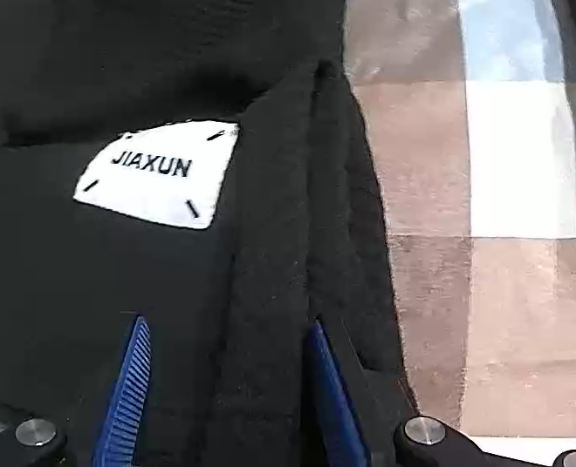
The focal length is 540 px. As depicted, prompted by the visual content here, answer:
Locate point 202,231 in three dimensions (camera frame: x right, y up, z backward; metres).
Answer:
(-0.030, 0.001, -0.189)

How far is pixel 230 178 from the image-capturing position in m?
0.192

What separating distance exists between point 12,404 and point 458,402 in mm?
159

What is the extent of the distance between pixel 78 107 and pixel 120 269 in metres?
0.095

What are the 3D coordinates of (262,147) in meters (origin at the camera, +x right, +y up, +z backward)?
(-0.009, 0.030, -0.190)

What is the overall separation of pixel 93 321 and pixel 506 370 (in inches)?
5.60

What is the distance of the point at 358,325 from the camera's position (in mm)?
159

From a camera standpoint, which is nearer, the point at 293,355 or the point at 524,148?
the point at 293,355

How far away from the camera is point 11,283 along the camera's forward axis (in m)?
0.202

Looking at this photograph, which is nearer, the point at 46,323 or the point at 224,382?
the point at 224,382

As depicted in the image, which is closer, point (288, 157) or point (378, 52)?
point (288, 157)

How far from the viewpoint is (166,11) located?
10.35 inches

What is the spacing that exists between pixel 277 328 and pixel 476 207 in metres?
0.086

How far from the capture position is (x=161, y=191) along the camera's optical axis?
19.8 centimetres

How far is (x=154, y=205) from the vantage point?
0.647ft

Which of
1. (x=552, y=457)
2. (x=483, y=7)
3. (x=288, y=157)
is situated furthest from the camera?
(x=483, y=7)

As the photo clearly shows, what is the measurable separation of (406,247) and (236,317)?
65 millimetres

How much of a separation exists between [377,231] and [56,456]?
0.132m

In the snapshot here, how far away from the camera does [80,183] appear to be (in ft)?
0.691

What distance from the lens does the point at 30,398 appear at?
17.7 centimetres

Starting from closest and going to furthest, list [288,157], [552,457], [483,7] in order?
[552,457] → [288,157] → [483,7]

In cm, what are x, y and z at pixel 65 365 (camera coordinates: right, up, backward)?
(-7.9, -4.9, -17.9)

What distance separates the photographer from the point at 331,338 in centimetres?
11.3
